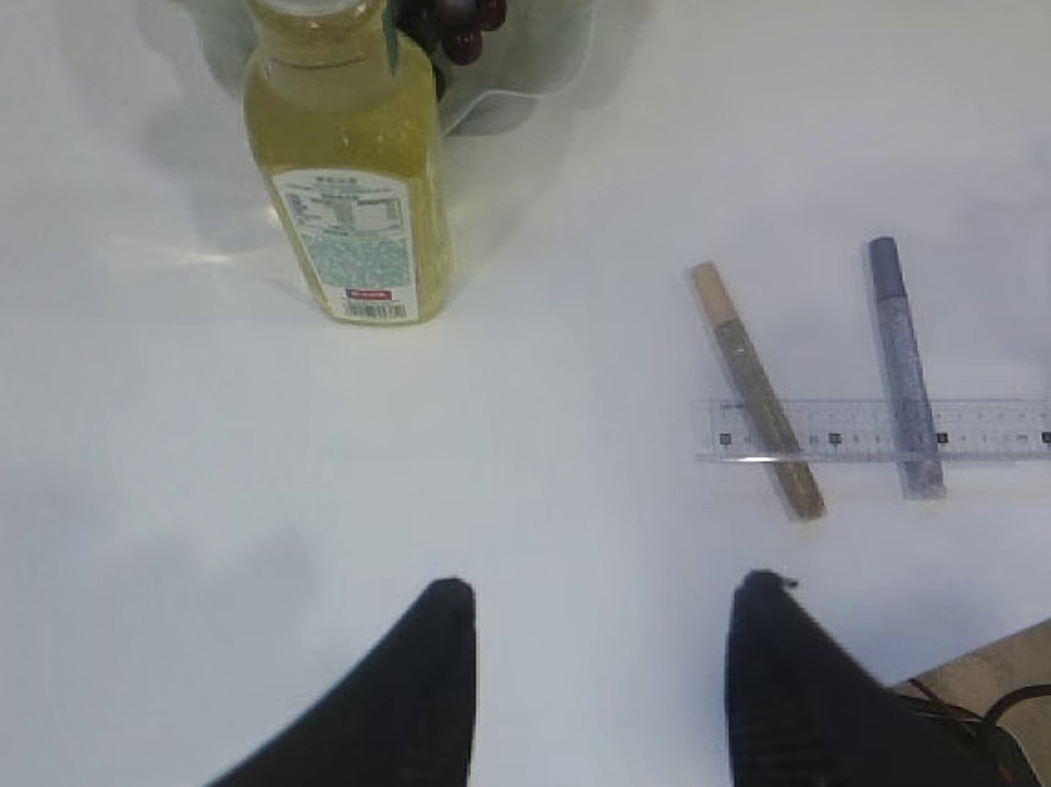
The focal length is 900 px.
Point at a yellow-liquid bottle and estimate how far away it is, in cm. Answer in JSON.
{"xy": [339, 97], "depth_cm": 27.4}
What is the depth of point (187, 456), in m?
0.383
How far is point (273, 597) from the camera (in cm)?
36.7
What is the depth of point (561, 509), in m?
0.391
